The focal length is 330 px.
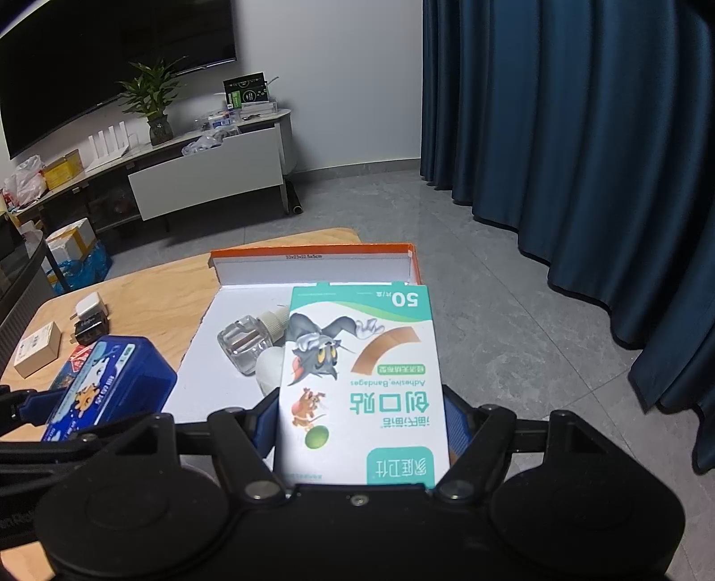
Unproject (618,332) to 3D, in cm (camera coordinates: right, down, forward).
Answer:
(76.2, 5.2, 77.9)

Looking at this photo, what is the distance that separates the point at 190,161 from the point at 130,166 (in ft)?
1.067

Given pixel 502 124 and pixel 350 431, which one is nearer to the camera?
pixel 350 431

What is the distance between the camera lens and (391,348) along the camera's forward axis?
0.438 feet

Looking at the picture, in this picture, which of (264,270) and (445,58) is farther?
(445,58)

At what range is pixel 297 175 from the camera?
171.7 centimetres

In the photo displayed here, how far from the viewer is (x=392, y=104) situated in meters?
1.563

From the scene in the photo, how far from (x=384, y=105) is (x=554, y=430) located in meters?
1.889

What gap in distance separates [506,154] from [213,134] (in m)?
1.142

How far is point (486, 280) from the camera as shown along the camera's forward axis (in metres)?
1.036

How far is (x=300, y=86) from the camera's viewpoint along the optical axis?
136.8cm

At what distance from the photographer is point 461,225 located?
1324 mm

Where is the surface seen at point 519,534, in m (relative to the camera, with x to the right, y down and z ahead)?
(0.026, 0.036, 0.042)

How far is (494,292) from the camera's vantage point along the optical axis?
993mm

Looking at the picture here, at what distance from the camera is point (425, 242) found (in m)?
1.224

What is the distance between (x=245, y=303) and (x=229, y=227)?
1.198 m

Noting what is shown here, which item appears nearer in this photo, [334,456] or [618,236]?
[334,456]

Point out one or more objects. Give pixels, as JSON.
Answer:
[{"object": "clear glass bottle", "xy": [246, 344]}]
